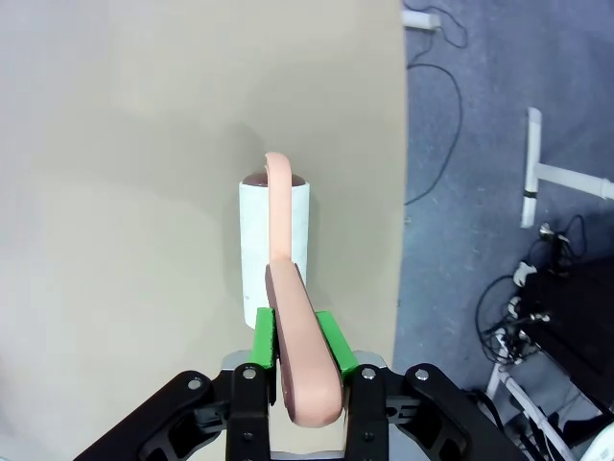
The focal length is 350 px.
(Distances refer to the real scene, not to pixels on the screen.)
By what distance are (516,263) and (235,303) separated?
4.843 feet

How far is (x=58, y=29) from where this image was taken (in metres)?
0.19

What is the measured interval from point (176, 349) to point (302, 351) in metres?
0.21

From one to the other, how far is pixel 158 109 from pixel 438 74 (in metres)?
1.17

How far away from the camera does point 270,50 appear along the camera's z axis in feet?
0.72

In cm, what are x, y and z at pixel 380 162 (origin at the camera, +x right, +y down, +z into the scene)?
(5.4, -5.5, 25.3)

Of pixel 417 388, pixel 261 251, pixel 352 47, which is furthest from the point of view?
pixel 352 47

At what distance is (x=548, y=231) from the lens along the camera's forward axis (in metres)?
1.30

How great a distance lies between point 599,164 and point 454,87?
0.97 metres

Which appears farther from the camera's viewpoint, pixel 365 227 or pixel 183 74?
pixel 365 227

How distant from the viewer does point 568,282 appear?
115.2cm

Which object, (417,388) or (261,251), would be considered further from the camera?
(261,251)

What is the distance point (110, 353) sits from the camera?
275 millimetres

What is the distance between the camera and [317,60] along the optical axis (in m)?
0.23

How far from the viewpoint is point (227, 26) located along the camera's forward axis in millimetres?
212

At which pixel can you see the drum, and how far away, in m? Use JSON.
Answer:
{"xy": [253, 245], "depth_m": 0.206}

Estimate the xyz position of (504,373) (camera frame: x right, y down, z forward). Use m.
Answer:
(0.993, 0.689, 1.474)

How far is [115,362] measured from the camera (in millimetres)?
278
